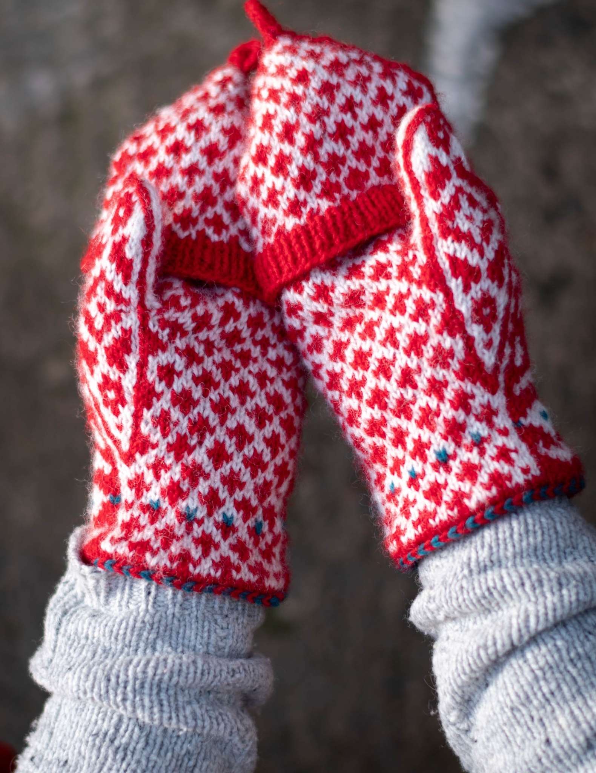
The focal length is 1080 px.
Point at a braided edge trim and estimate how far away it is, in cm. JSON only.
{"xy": [189, 583], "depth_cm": 51.1}
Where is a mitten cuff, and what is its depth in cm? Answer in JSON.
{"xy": [482, 517], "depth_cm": 49.1}
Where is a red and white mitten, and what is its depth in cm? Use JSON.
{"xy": [186, 362], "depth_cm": 53.1}
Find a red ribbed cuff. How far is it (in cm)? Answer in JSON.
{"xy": [327, 236], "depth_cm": 53.5}
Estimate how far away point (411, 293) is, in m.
0.519
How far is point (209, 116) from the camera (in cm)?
56.3
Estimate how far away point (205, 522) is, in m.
0.521
